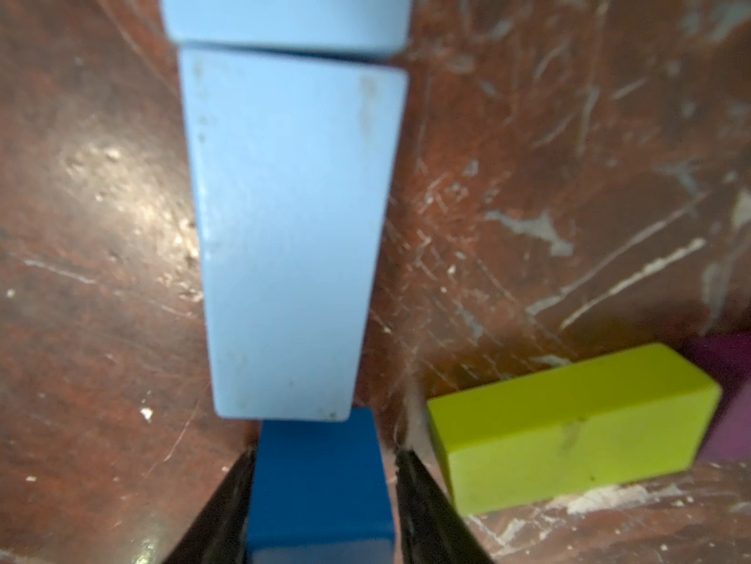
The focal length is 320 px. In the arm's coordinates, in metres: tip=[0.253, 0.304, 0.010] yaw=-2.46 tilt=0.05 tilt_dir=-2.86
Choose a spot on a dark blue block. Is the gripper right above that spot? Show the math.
Dark blue block: at (318, 487)
Where the gripper would land: (330, 454)
Gap right in the image ≈ -0.004 m
Gap up in the image ≈ 0.021 m (as if seen from straight overhead; perspective puts the point's pixel below the landing spot)
Image right, in the arm's axes = (cos(yaw), sin(yaw)) = (cos(-2.46), sin(-2.46)) = (-0.777, -0.630)
Image up, in the arm's axes = (-sin(yaw), cos(yaw)) = (0.630, -0.777)
Move = gap right × image right + gap up × image up = -0.004 × (-0.777, -0.630) + 0.021 × (0.630, -0.777) = (0.016, -0.014) m
New position = tip + move = (0.253, 0.304) + (0.016, -0.014) = (0.269, 0.290) m
Length of the move = √(0.016² + (-0.014)²) = 0.021 m
Lined up (within 0.02 m)? 0.021 ≥ 0.02, so no
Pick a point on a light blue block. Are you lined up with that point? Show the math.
Light blue block: at (285, 234)
Where the gripper would land: (330, 454)
Gap right in the image ≈ -0.007 m
Gap up in the image ≈ 0.072 m
Image right, in the arm's axes = (cos(yaw), sin(yaw)) = (cos(-2.46), sin(-2.46)) = (-0.777, -0.630)
Image up, in the arm's axes = (-sin(yaw), cos(yaw)) = (0.630, -0.777)
Move = gap right × image right + gap up × image up = -0.007 × (-0.777, -0.630) + 0.072 × (0.630, -0.777) = (0.051, -0.052) m
New position = tip + move = (0.253, 0.304) + (0.051, -0.052) = (0.304, 0.252) m
Length of the move = √(0.051² + (-0.052)²) = 0.073 m
Lined up (within 0.02 m)? 0.073 ≥ 0.02, so no
